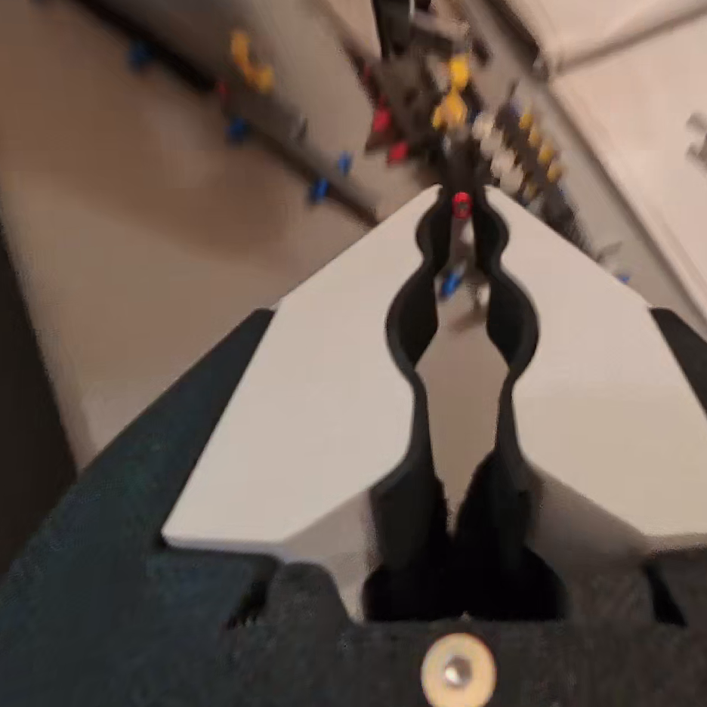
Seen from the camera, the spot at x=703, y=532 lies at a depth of 6.2 centimeters.
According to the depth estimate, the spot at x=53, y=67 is 24.7 centimeters from the camera.
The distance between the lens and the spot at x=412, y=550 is 22.2 centimeters.
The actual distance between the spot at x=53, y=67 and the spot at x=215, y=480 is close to 23.3 centimeters.
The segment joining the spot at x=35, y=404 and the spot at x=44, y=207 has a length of 7.2 centimeters.
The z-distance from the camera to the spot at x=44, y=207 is 23.7 centimeters.
